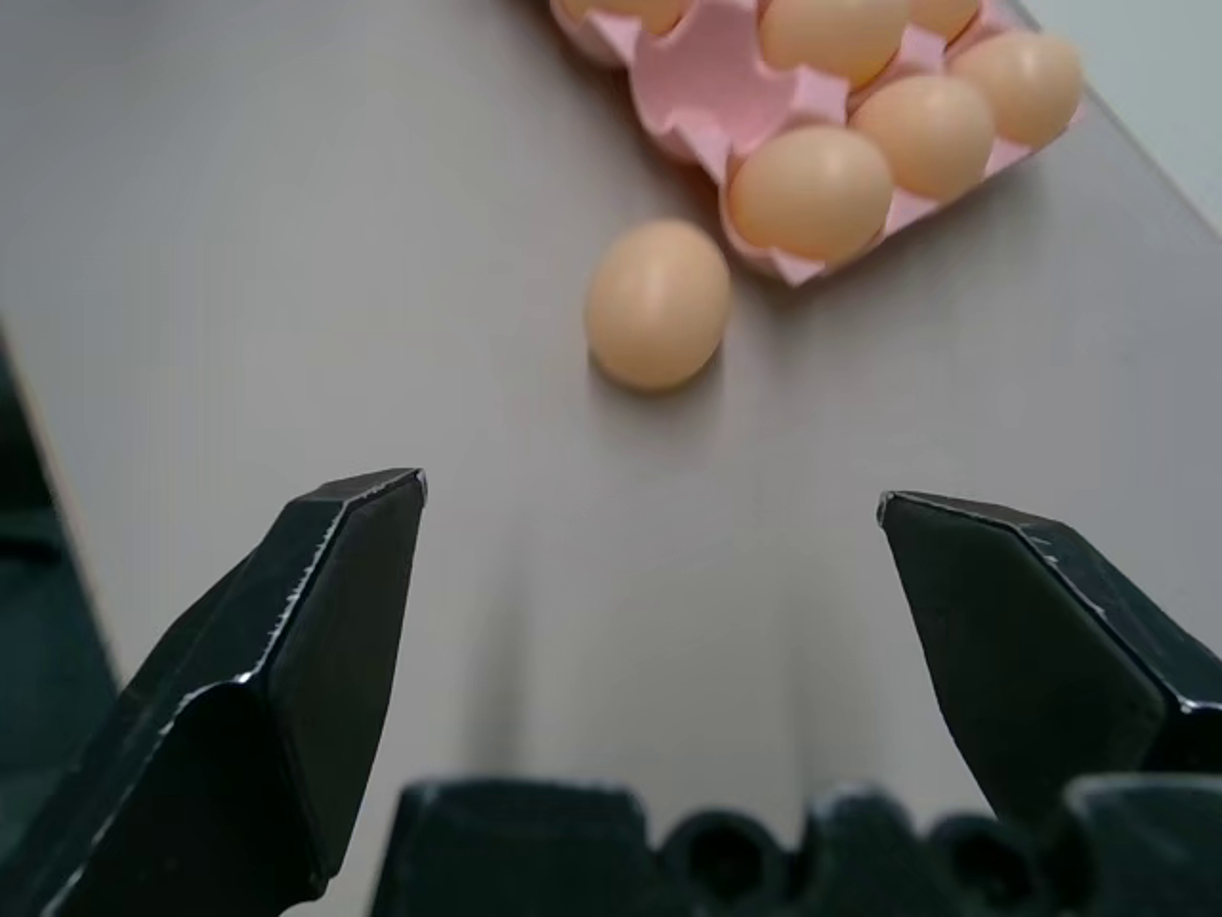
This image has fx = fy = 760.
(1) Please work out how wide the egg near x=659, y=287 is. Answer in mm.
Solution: 39 mm.
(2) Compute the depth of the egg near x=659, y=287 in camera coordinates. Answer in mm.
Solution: 196 mm.
